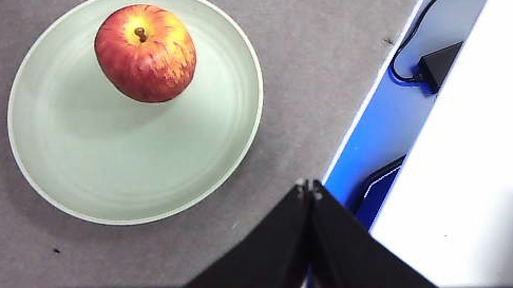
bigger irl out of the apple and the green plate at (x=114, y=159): the green plate
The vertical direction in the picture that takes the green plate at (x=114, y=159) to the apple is up.
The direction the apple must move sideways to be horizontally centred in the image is right.
